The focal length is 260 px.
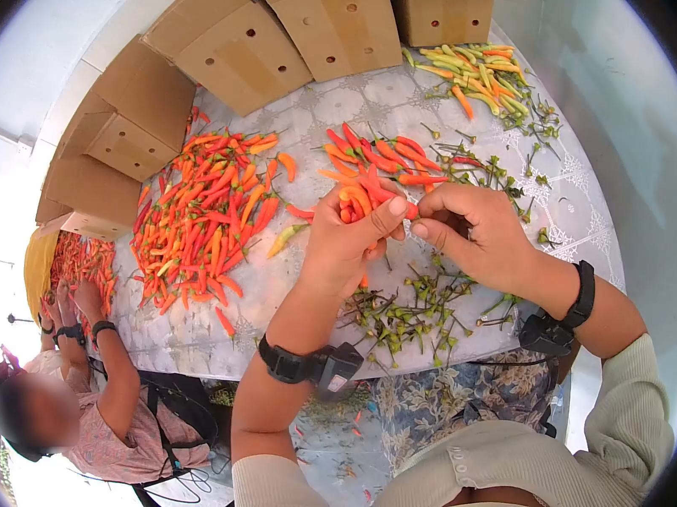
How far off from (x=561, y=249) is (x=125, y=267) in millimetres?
788

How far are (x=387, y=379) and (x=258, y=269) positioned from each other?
0.39 m

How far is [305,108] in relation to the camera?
0.37 m

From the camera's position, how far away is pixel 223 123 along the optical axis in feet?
1.40

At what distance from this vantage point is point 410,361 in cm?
25.8

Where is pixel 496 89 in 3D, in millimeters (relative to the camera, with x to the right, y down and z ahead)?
(228, -237, 265)

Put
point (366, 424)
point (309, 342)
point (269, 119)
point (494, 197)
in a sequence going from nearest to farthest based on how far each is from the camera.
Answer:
point (494, 197) < point (309, 342) < point (269, 119) < point (366, 424)

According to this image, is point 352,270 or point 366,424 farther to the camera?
point 366,424

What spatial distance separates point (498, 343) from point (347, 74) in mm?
436

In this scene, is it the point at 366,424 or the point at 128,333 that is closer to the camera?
the point at 128,333

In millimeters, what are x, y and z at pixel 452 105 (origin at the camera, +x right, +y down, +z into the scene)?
(160, -207, 295)

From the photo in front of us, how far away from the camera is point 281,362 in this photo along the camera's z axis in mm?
230

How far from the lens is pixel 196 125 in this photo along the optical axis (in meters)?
0.47

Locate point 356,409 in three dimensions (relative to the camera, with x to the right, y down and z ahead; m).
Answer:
(0.079, 0.640, 0.932)

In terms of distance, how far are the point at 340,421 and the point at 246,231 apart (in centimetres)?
96.0

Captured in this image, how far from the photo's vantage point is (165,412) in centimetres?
49.7

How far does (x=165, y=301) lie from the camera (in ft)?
1.21

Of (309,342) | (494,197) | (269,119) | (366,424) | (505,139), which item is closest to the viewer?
(494,197)

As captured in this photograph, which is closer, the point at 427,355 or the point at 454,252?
the point at 454,252

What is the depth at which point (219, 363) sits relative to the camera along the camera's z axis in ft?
1.07

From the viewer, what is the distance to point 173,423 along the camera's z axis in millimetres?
496

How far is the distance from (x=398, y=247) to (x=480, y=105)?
24.3cm

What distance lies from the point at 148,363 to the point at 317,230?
17.83 inches
